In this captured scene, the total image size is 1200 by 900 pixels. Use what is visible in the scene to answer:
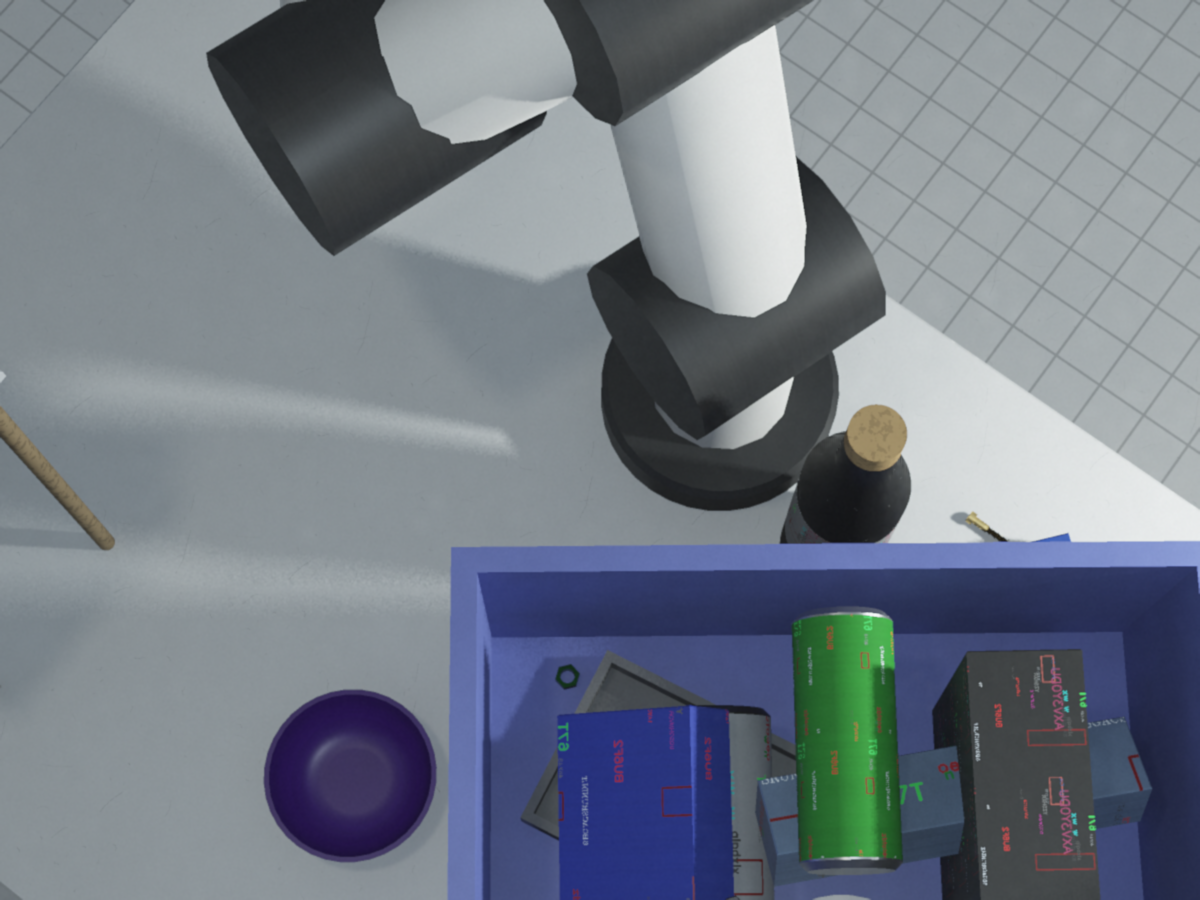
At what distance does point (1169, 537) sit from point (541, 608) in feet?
1.274

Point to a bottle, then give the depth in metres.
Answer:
(852,483), 1.123 metres

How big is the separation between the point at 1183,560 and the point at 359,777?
48.0 cm

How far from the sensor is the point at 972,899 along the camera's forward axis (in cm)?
110.5

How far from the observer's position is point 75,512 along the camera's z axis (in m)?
1.219

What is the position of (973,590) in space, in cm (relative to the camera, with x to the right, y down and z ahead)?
(20.2, 7.6, 117.8)

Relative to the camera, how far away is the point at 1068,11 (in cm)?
224.7

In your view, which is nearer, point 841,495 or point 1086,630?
point 841,495

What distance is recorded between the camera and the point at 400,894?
4.089 feet

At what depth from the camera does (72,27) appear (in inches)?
88.13

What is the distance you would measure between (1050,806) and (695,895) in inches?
7.31

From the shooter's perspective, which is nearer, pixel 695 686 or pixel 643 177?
pixel 643 177

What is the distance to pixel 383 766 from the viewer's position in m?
1.263

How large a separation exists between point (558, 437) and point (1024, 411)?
28.5 centimetres

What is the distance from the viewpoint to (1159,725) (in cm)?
120.5

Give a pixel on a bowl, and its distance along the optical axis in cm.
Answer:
(350, 775), 126.1 cm

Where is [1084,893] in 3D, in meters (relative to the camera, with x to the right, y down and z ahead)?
(0.238, 0.218, 1.071)

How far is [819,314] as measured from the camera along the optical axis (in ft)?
3.668
